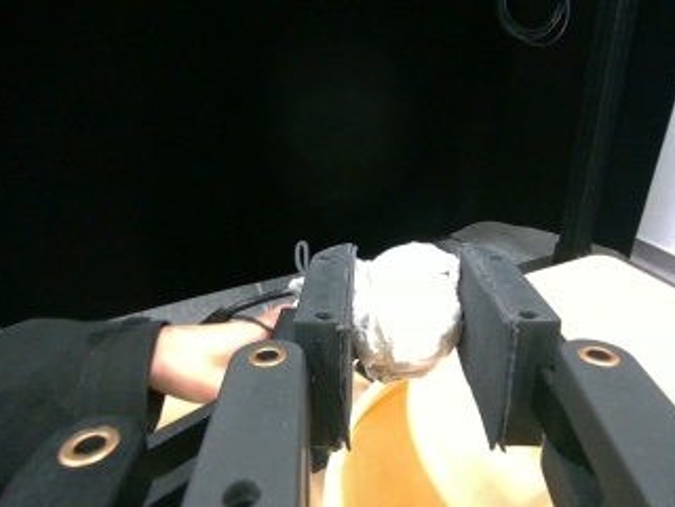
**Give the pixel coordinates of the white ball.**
x=406, y=309

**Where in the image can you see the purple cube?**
I can't answer that: there isn't a purple cube in the photo.

